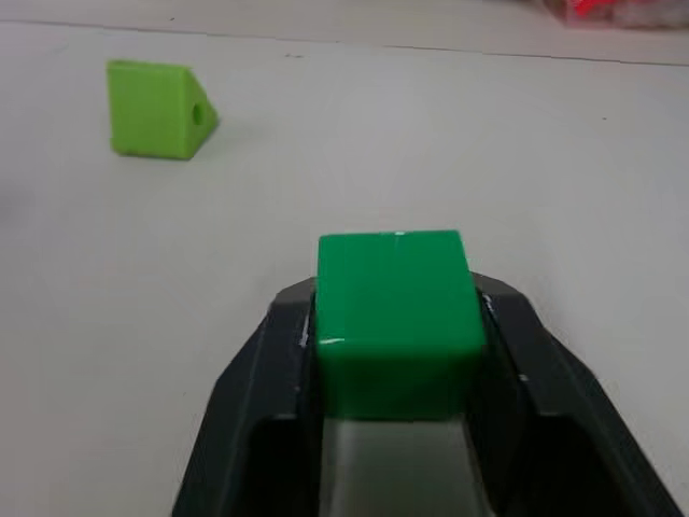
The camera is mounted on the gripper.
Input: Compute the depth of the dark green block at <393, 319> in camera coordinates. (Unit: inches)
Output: Around 2.7 inches
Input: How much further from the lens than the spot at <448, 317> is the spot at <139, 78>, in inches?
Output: Around 2.7 inches
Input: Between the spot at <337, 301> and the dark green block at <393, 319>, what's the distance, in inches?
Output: Around 0.4 inches
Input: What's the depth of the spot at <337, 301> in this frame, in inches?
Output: Around 2.8 inches
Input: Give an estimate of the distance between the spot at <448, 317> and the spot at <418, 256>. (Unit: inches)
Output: Around 0.6 inches
